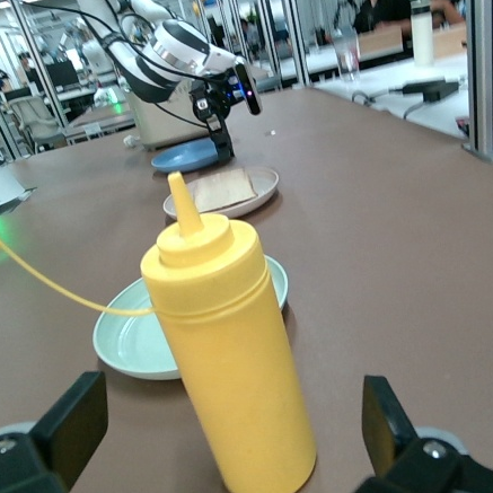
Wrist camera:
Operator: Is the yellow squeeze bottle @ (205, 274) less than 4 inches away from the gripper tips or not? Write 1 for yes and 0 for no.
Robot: 1
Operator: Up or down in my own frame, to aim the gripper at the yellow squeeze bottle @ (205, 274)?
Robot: up
